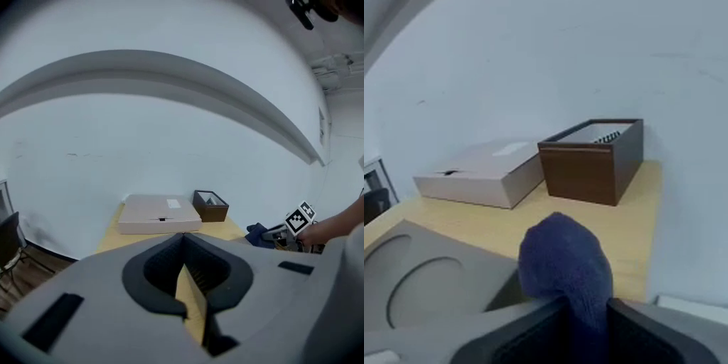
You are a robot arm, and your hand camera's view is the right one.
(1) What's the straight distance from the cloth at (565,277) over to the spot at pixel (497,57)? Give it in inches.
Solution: 23.6 inches.
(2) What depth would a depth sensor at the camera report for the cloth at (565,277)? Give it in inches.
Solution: 3.8 inches.
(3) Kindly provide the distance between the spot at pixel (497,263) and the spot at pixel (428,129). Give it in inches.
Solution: 35.5 inches.
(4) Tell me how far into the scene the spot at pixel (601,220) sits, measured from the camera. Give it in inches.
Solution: 10.5 inches.
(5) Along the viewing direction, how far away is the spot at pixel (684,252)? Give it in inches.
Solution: 17.4 inches.
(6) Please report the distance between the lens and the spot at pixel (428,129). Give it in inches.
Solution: 33.9 inches.
